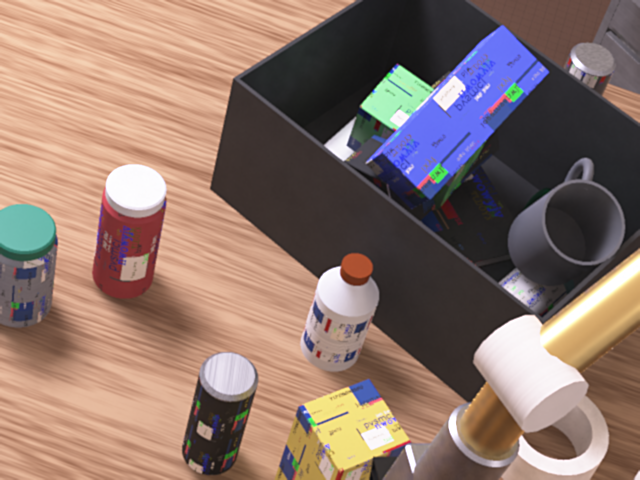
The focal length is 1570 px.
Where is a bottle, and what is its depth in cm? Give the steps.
Location: (340, 314)
Edges: (312, 302), (370, 321)
Apparent size = √((370 − 312)² + (321 − 302)²) = 61 px
Physical size ≈ 6.0 cm
Distance = focal length × physical size ÷ apparent size = 1570 × 6.0 ÷ 61 = 154.4 cm
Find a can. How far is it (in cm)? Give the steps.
Location: (219, 413)
Edges: (191, 406), (247, 420)
Apparent size = √((247 − 191)² + (420 − 406)²) = 58 px
Physical size ≈ 5.1 cm
Distance = focal length × physical size ÷ apparent size = 1570 × 5.1 ÷ 58 = 138.1 cm
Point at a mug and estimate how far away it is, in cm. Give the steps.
Location: (570, 226)
Edges: (523, 274), (610, 194)
Apparent size = √((610 − 523)² + (274 − 194)²) = 118 px
Physical size ≈ 12.3 cm
Distance = focal length × physical size ÷ apparent size = 1570 × 12.3 ÷ 118 = 163.7 cm
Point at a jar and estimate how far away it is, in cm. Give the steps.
Location: (129, 231)
Edges: (98, 226), (160, 236)
Apparent size = √((160 − 98)² + (236 − 226)²) = 63 px
Physical size ≈ 6.1 cm
Distance = focal length × physical size ÷ apparent size = 1570 × 6.1 ÷ 63 = 152.0 cm
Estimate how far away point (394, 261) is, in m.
1.55
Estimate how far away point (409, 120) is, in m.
1.57
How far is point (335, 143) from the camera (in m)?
1.70
